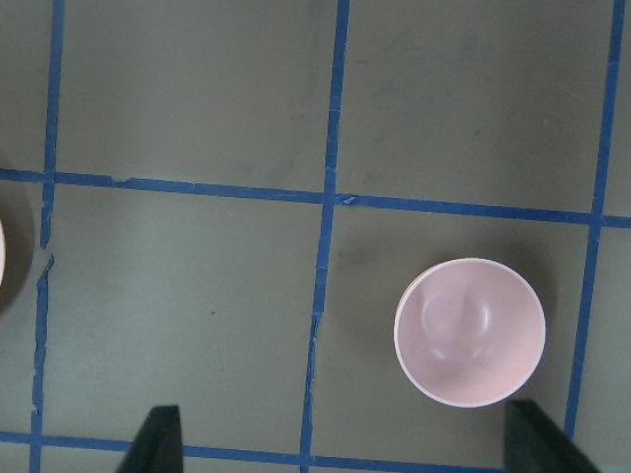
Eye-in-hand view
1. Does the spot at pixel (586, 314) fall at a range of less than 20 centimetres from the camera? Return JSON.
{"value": false}
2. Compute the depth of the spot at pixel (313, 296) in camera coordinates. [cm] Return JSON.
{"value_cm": 46.7}
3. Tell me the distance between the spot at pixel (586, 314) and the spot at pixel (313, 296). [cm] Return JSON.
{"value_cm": 24.2}
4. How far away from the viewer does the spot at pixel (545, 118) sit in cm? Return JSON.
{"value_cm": 45.7}
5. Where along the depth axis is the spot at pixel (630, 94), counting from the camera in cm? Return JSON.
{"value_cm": 45.7}
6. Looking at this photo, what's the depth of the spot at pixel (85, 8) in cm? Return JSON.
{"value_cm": 43.6}
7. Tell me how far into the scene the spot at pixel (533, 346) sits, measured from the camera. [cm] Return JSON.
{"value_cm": 43.0}
